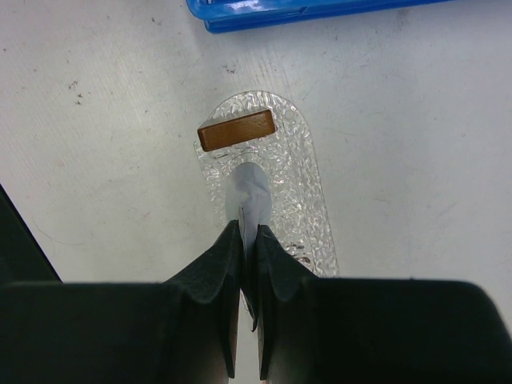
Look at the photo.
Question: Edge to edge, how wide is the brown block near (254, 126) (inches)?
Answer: 0.7 in.

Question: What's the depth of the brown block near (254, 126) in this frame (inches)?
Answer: 9.5 in.

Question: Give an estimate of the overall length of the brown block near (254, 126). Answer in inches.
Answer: 2.3 in.

